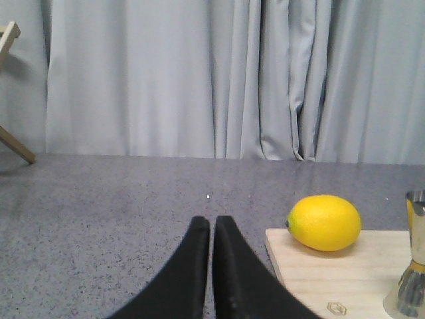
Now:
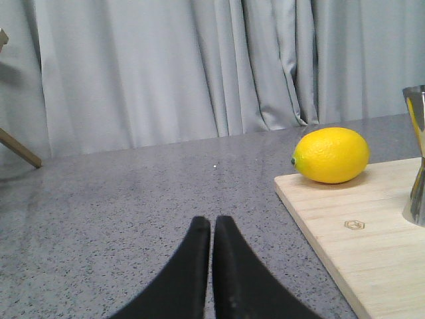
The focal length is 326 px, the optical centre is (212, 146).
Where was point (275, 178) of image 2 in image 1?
[267, 231]
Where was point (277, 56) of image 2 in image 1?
[285, 92]
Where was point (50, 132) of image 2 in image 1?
[48, 128]
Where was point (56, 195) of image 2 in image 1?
[47, 204]
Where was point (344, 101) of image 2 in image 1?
[343, 143]
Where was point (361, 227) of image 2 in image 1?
[343, 313]
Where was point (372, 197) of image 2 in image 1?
[357, 274]
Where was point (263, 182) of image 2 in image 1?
[254, 228]
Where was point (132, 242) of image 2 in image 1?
[119, 282]
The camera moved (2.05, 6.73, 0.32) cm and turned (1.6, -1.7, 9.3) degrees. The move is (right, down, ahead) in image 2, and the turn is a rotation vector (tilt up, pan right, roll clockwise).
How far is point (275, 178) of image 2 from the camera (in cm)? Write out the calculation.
Match in image 1: (267, 231)
Lens distortion: small
Without the rotation = (267, 231) rotated by (-1.6, 1.7, -9.3) degrees = (291, 230)
Disparity in y = 230 - 178 = 52 px
Pixels from centre = 230 - 146 = 84 px
Depth = (focal length * move down - pixels from centre * move ahead) / disparity = (326 * 6.73 - 84 * 0.32) / 52 = (2193.98 - 26.88) / 52 = 2167.1 / 52 = 41.7 cm
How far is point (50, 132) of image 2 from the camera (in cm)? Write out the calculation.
Match in image 1: (48, 128)
Lens distortion: small
Without the rotation = (48, 128) rotated by (-1.6, 1.7, -9.3) degrees = (60, 163)
Disparity in y = 163 - 132 = 31 px
Pixels from centre = 163 - 146 = 17 px
Depth = (focal length * move down - pixels from centre * move ahead) / disparity = (326 * 6.73 - 17 * 0.32) / 31 = (2193.98 - 5.44) / 31 = 2188.54 / 31 = 70.6 cm
